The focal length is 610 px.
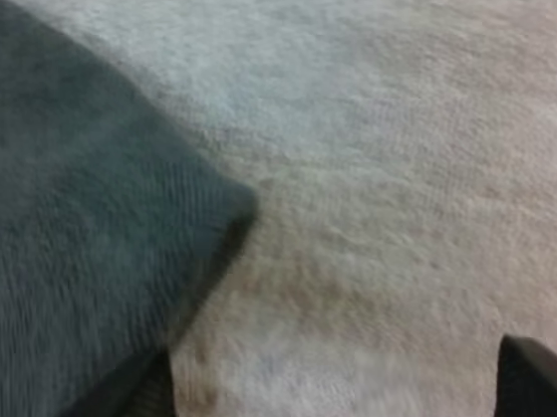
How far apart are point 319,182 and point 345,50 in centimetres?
4.7

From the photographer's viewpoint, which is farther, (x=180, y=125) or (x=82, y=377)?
(x=180, y=125)

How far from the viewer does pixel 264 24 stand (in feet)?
0.702

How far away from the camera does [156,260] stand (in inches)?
6.41

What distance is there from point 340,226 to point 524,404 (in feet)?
0.452

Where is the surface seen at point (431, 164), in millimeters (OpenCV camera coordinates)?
(54, -15, 213)

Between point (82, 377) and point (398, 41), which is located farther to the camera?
point (398, 41)

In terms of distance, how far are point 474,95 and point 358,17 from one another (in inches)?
1.92

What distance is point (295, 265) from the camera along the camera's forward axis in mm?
216

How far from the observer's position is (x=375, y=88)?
0.213 meters

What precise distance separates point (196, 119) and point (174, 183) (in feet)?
0.157

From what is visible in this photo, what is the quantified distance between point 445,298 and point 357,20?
0.337ft

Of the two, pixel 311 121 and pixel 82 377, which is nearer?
pixel 82 377

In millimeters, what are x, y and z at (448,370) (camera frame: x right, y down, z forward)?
(61, 58, 216)

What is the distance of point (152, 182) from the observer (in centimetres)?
16.9

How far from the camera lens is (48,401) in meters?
0.156

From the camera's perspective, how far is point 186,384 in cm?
21.8

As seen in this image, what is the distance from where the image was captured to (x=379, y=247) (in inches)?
8.48

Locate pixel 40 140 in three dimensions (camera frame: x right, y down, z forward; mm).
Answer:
(-66, -19, 173)

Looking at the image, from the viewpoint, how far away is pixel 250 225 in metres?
0.216

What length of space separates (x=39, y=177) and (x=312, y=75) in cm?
9.7
